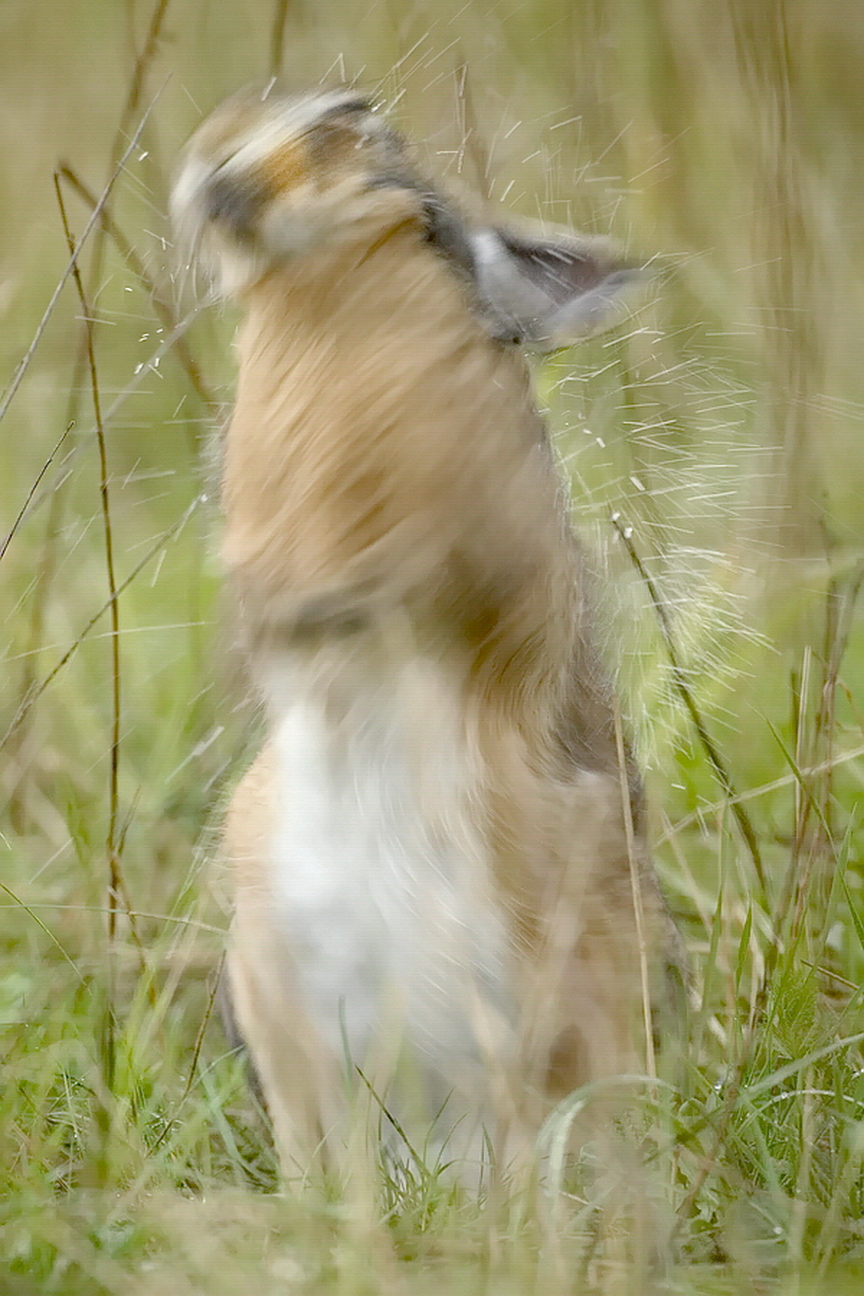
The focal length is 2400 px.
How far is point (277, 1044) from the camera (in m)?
0.945
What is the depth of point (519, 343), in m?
0.911
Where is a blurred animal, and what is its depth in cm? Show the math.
Location: (415, 651)
Opposite edges: (346, 90), (467, 1178)
Apparent size = √((467 - 346)² + (1178 - 90)²) = 1095 px
Actual size ≈ 41.0 cm
Depth = focal length · actual size / apparent size = 2400 · 41.0 / 1095 = 89.9 cm
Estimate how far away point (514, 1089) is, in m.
0.905
